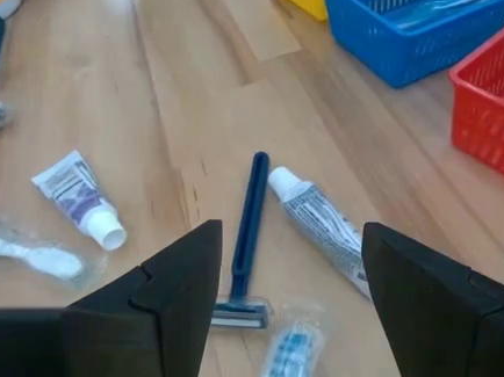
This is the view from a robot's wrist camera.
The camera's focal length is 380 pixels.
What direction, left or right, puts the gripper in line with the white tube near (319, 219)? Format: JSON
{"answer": "right"}
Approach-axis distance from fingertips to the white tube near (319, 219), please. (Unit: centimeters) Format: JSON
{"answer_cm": 8.1}
